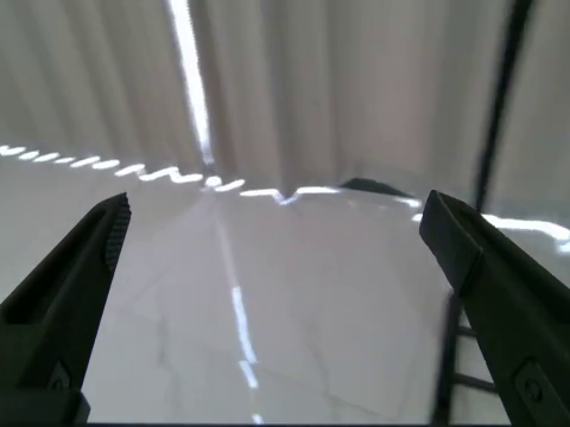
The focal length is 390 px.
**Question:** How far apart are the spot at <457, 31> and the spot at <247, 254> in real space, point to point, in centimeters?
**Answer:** 96.0

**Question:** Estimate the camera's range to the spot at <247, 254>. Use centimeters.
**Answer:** 136.1

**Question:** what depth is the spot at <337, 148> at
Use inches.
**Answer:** 63.9

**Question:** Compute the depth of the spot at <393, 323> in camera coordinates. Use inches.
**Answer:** 41.9

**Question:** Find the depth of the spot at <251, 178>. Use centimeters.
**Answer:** 172.9

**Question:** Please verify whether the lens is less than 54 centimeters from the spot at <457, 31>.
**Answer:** No

